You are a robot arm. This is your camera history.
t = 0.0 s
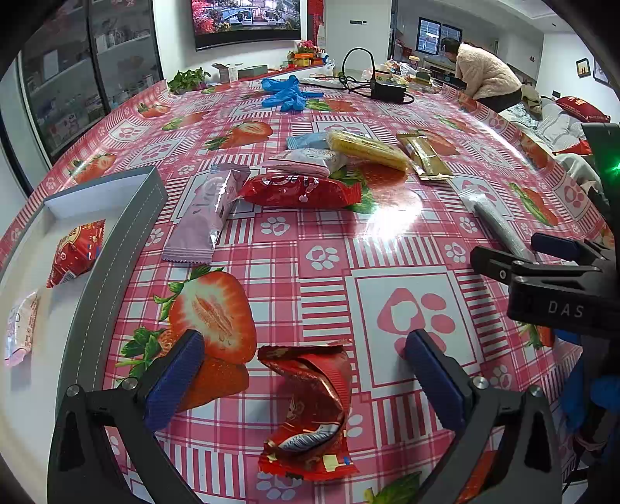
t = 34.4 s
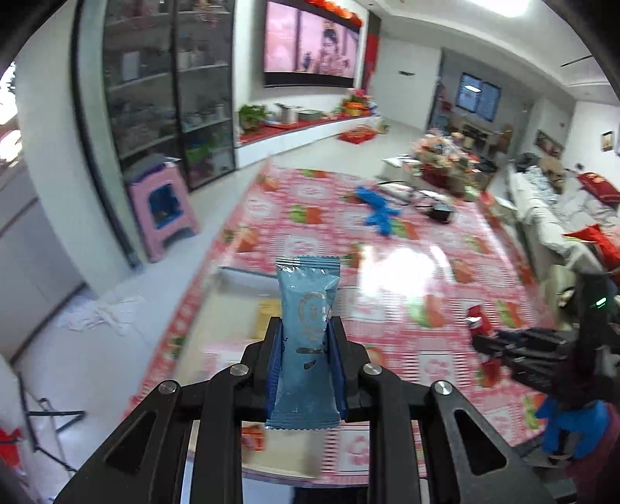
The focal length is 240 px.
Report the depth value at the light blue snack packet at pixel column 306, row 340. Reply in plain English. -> I'd estimate 10.7 centimeters.
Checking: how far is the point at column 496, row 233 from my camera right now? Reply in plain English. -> The camera is 57.5 centimeters from the point at column 496, row 233.
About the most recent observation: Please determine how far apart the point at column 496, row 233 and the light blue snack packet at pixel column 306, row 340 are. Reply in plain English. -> 78.2 centimeters
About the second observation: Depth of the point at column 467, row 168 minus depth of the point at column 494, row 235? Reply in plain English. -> 50.5 centimeters more distance.
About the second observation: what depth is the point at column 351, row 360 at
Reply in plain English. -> It's 8.4 centimeters away.
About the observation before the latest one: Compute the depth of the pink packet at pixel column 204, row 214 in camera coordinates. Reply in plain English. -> Roughly 14.5 centimeters from the viewpoint.
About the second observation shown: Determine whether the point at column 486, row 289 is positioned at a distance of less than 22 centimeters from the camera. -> nope
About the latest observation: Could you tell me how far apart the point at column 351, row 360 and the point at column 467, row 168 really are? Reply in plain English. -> The distance is about 150.2 centimeters.
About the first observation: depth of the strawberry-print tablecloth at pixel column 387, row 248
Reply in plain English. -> It's about 14.5 centimeters away.
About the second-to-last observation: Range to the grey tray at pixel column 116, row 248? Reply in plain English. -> 11.3 centimeters from the camera.
